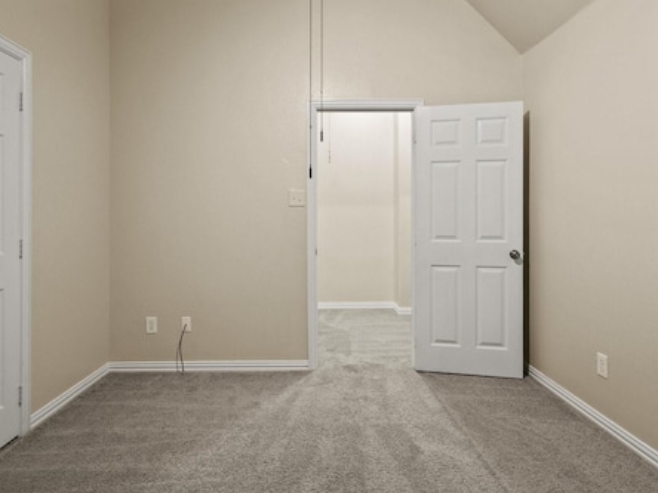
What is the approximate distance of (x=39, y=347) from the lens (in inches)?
96.8

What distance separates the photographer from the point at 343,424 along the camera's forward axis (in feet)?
8.23

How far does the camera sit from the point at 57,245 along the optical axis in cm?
258

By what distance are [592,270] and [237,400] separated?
2.26 m

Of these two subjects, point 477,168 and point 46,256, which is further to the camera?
point 477,168

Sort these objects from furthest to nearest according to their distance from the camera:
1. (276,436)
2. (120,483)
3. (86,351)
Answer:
1. (86,351)
2. (276,436)
3. (120,483)

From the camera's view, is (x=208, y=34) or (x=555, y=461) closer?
(x=555, y=461)

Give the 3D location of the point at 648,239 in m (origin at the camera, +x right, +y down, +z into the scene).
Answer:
(1.53, -0.04, 2.17)

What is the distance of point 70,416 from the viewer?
2.56 metres

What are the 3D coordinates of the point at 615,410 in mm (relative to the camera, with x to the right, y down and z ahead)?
(1500, 854, 2414)

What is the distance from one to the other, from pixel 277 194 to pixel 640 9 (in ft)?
7.76

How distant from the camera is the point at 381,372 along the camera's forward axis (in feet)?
11.0

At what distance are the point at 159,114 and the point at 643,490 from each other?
3.51m

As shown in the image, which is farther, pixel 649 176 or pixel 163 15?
pixel 163 15

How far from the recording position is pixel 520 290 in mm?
3202

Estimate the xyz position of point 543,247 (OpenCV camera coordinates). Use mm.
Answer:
(1492, 1, 3128)

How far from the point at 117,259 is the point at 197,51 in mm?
1683

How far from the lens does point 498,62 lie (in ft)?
10.8

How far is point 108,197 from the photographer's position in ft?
10.5

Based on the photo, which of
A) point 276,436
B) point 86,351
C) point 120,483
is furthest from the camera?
point 86,351

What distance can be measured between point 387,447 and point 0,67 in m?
2.67

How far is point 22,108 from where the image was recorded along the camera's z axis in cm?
222

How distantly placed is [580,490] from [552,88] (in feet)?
7.70
